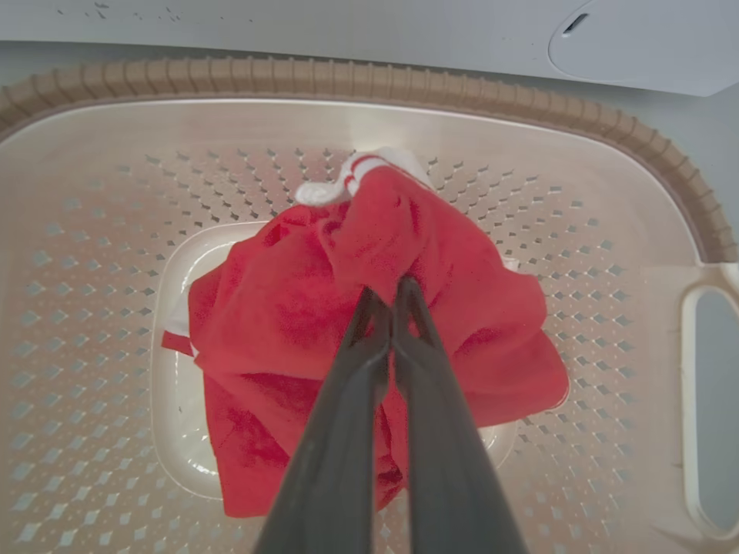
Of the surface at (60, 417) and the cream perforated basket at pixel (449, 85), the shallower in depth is the cream perforated basket at pixel (449, 85).
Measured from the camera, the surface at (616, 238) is 0.179 metres away.
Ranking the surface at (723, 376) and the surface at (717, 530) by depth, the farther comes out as the surface at (723, 376).
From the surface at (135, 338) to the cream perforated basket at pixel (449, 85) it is 0.218 metres.
